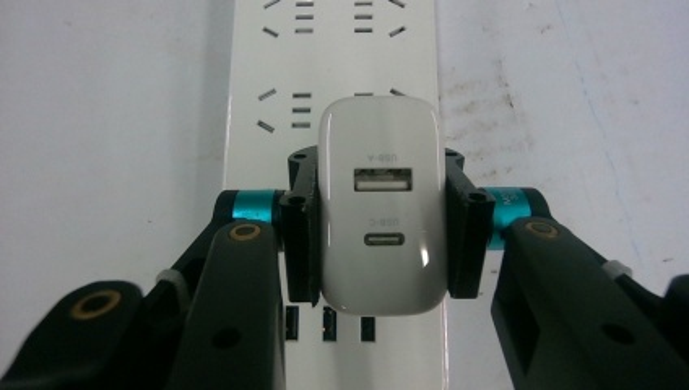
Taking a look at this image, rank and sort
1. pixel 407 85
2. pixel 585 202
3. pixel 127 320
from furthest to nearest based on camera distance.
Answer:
pixel 585 202 > pixel 407 85 > pixel 127 320

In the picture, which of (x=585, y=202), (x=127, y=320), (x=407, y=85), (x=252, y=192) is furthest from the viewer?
(x=585, y=202)

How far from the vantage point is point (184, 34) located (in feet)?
0.600

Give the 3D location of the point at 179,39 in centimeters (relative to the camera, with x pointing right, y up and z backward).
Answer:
(-8.6, 8.0, -18.2)

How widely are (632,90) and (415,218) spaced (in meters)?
0.160

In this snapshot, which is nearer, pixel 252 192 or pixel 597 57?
pixel 252 192

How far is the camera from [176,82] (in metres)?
0.179

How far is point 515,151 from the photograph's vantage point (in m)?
0.169

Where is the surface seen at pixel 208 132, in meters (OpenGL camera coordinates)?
(-0.067, 0.030, -0.174)

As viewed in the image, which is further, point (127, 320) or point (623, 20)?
point (623, 20)

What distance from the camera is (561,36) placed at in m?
0.179

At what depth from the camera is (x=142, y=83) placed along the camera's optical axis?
179 millimetres

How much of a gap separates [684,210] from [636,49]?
3.25 inches

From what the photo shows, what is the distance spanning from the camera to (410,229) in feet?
0.297

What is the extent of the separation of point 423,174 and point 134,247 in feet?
0.471

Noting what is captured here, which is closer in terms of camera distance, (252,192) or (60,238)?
(252,192)

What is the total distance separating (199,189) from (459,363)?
0.470 feet

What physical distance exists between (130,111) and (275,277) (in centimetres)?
15.8

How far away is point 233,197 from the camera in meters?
0.091

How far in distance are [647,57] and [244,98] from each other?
0.198 metres

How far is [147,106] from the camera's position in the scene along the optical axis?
177 mm

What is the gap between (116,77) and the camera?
180 millimetres

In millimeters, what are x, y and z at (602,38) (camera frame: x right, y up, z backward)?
(131, 79, -178)
